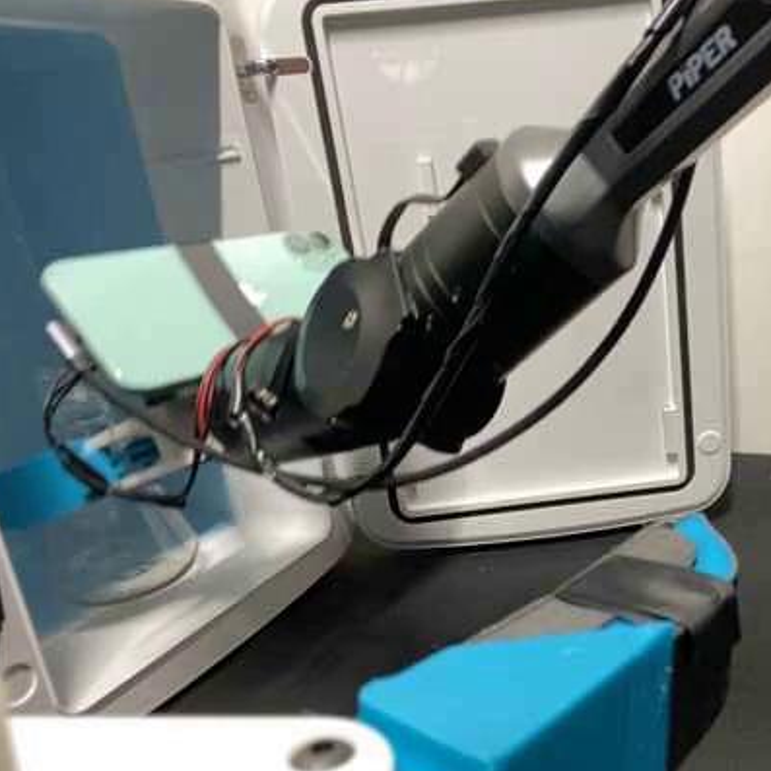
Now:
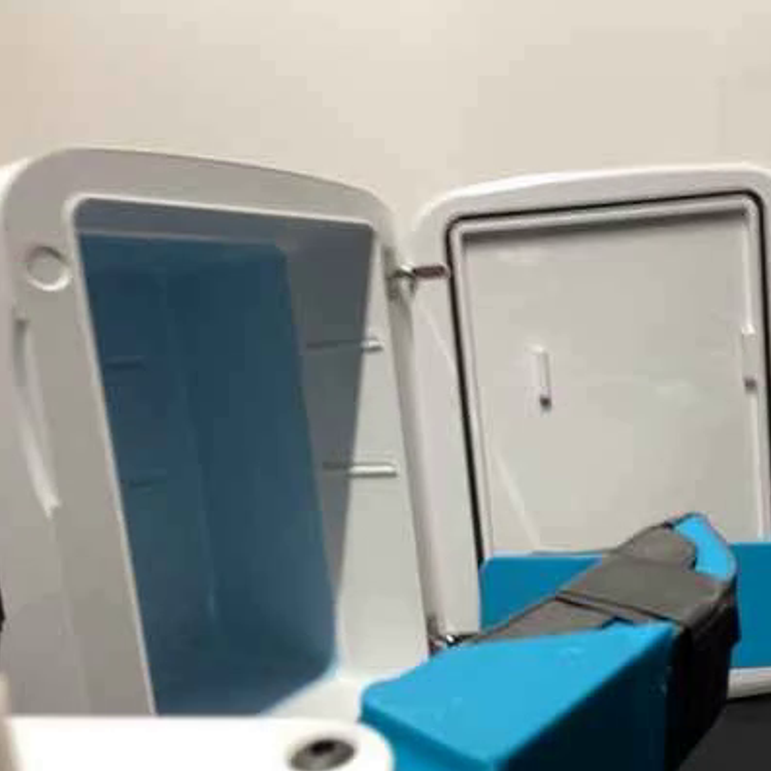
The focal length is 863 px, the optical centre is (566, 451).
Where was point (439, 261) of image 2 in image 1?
[301, 53]
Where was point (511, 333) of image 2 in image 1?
[392, 141]
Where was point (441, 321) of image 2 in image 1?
[309, 127]
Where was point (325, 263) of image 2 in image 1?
[165, 56]
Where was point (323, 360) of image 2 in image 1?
[175, 176]
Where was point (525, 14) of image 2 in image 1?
out of view
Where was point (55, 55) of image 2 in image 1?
out of view
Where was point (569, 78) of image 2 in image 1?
out of view
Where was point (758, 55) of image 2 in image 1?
out of view
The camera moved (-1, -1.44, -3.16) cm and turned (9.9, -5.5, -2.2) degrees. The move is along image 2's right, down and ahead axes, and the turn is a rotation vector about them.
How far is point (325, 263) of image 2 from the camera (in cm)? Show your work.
In image 1: (165, 56)
Lens distortion: too large to triangulate
Estimated depth ≈ 58.1 cm
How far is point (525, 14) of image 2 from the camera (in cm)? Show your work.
In image 1: out of view, so can't triangulate
Estimated depth ≈ 71.9 cm
